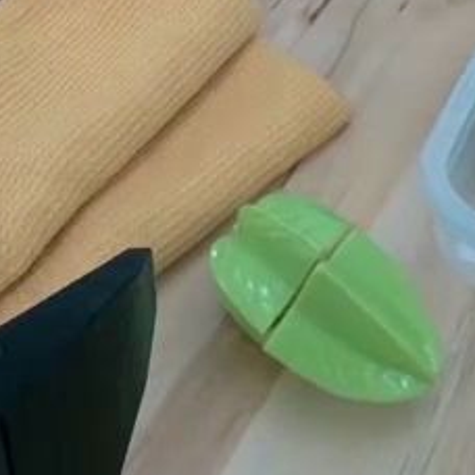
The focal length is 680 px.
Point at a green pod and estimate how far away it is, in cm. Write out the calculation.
Location: (321, 298)
Edges: (236, 221), (424, 390)
Size in pixels = sqrt((424 - 236)^2 + (390 - 221)^2) = 253 px
Actual size ≈ 7.6 cm
Depth = focal length * actual size / size in pixels = 680 * 7.6 / 253 = 20.4 cm
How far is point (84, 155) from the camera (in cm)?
23.8
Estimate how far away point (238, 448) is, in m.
0.204
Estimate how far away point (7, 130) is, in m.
0.246
